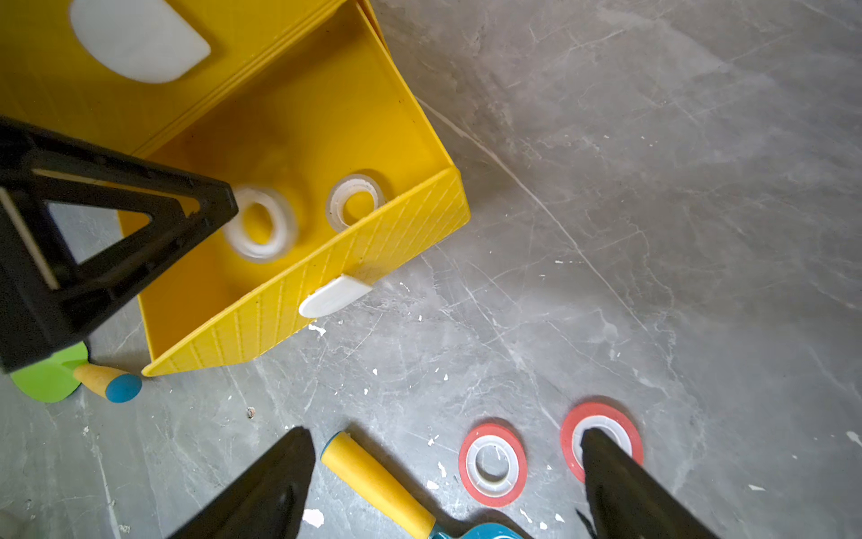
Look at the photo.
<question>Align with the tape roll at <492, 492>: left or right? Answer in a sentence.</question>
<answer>Relative to my fingers, the tape roll at <492, 492> is on my right.</answer>
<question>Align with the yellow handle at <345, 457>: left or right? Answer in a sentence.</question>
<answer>Relative to my fingers, the yellow handle at <345, 457> is on my left.</answer>
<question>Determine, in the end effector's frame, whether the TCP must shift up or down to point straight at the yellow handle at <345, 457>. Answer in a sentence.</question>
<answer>To aim directly at the yellow handle at <345, 457>, the end effector must shift, in its own frame, down.</answer>
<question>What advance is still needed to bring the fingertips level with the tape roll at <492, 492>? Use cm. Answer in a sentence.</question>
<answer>In the gripper's forward direction, the gap from the tips to the tape roll at <492, 492> measures 7.2 cm.</answer>
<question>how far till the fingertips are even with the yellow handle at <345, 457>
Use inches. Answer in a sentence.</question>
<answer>For the fingertips to be even with the yellow handle at <345, 457>, the arm must advance 3.5 in.</answer>
